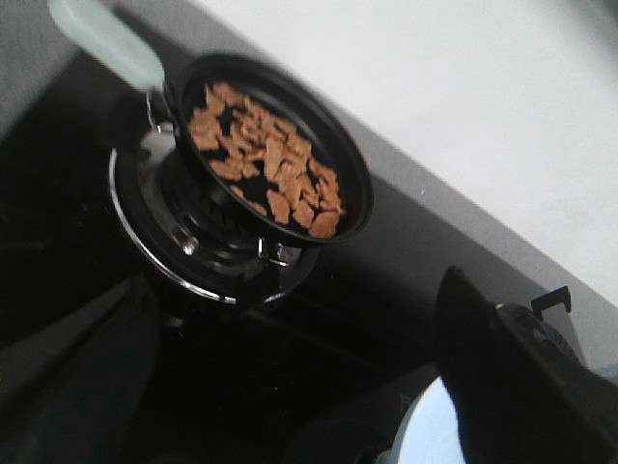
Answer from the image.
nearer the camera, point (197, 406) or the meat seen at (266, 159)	Point (197, 406)
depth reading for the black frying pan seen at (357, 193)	14.3 inches
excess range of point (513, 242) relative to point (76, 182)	17.1 inches
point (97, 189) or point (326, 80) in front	Point (97, 189)
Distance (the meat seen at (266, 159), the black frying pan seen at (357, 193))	3.2 inches
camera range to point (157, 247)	11.9 inches
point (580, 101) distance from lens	23.3 inches
